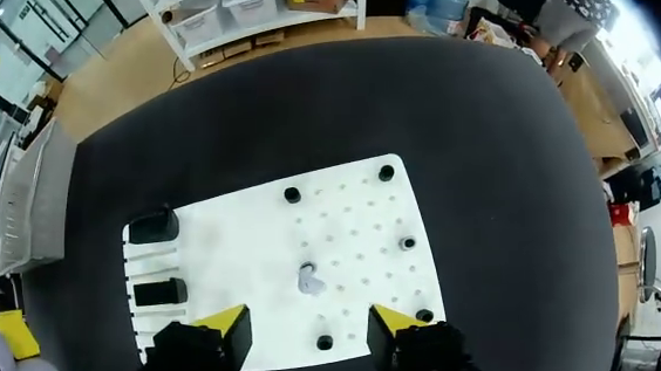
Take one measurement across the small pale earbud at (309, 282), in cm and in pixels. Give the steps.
Actual size ≈ 2.2 cm
Opposite edges: (301, 265), (315, 294)
Size in pixels = sqrt((315 - 301)^2 + (294 - 265)^2) = 32 px
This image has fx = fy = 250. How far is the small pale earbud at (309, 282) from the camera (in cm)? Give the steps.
Distance = focal length * actual size / size in pixels = 250 * 2.2 / 32 = 17.2 cm
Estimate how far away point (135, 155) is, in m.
0.25
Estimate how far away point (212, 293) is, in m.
0.19
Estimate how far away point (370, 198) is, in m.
0.20
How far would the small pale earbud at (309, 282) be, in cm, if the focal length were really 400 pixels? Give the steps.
Distance = focal length * actual size / size in pixels = 400 * 2.2 / 32 = 27.5 cm
